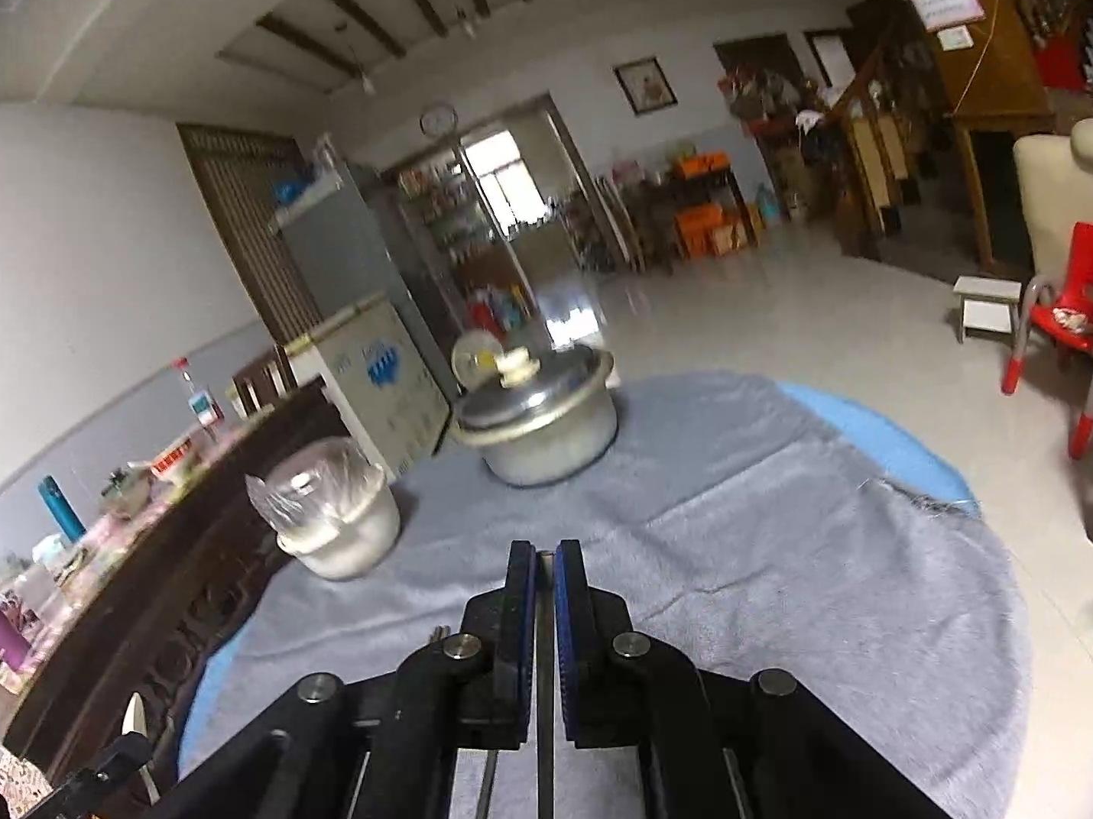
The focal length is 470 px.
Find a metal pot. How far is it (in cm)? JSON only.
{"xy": [540, 420], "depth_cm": 50.5}
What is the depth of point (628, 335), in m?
2.800
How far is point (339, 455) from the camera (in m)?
0.559
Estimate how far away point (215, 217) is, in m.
2.056
